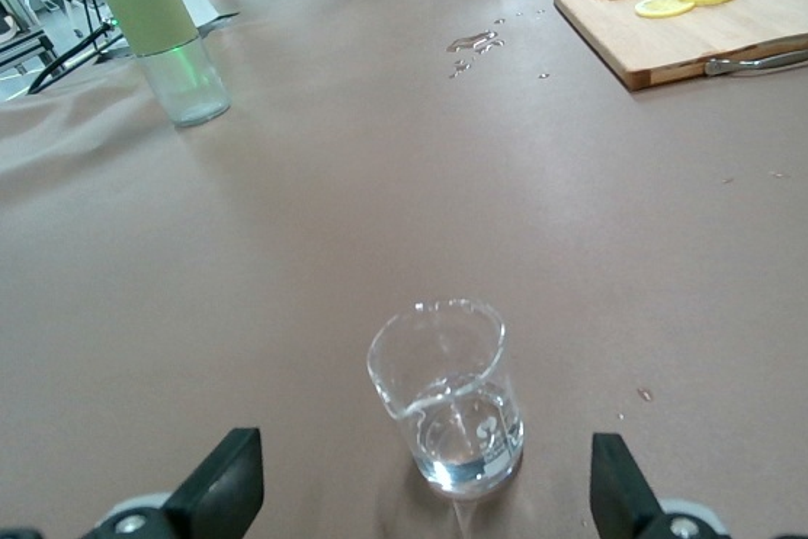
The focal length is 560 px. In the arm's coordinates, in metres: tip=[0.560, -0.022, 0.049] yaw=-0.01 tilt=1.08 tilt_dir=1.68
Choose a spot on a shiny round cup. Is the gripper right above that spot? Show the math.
Shiny round cup: pixel (438, 361)
Spot straight below the gripper: (471, 533)
Error right in the picture ≈ -0.015 m
Error up in the picture ≈ 0.081 m
Picture right, in the arm's axes = (cos(yaw), sin(yaw)) = (cos(-0.01), sin(-0.01)) = (1.000, -0.010)
Picture up, in the arm's axes = (-sin(yaw), cos(yaw)) = (0.010, 1.000)
Move = error right * picture right + error up * picture up = -0.015 * (1.000, -0.010) + 0.081 * (0.010, 1.000) = (-0.014, 0.081) m
Goal = tip + move = (0.560, -0.022) + (-0.014, 0.081) = (0.546, 0.059) m
Length of the move = sqrt((-0.014)^2 + 0.081^2) = 0.082 m
Lined up (within 0.02 m)? 0.082 >= 0.02, so no
